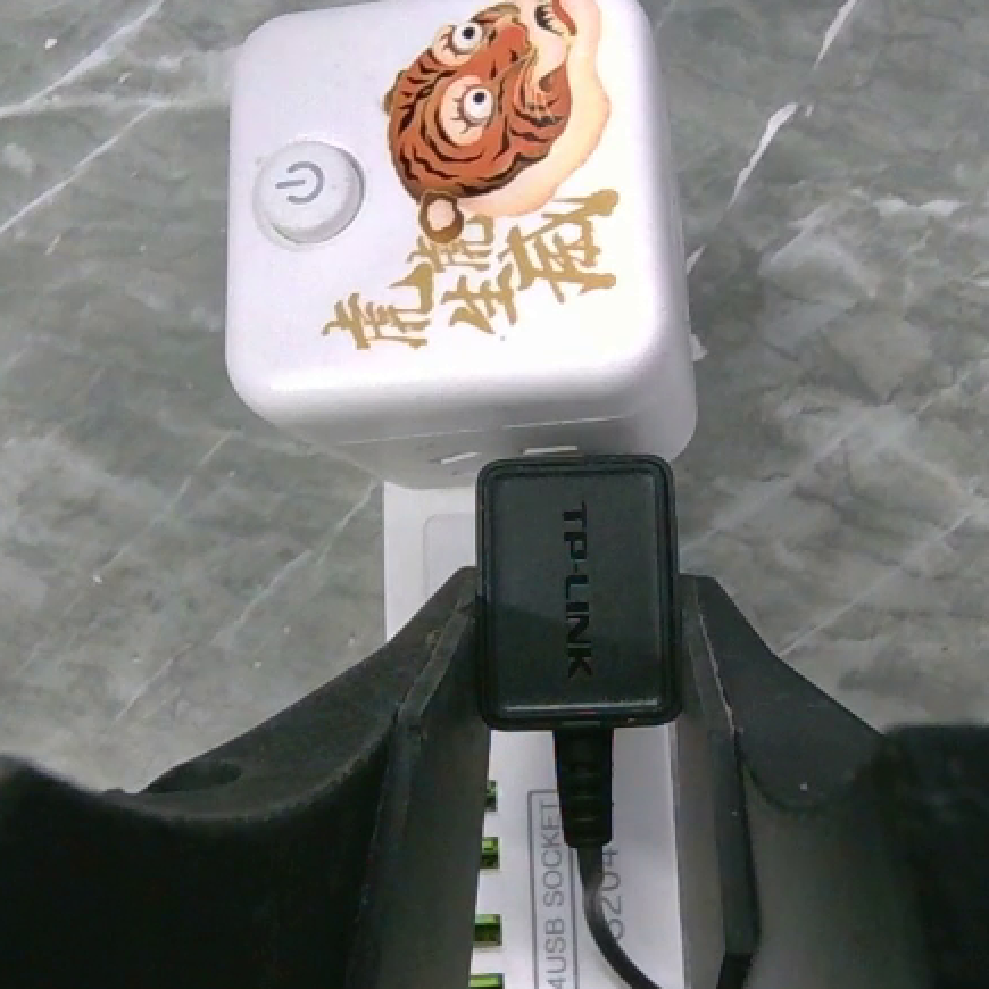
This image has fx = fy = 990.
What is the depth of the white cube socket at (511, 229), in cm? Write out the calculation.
True span ≈ 5.6 cm
Opposite edges: (230, 266), (677, 208)
Span in pixels = √((677 - 230)² + (266 - 208)²) = 451 px
Depth = focal length · true span / span in pixels = 990 · 5.6 / 451 = 12.3 cm
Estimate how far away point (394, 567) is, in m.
0.193
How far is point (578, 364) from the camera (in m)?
0.117
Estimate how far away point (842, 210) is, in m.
0.219
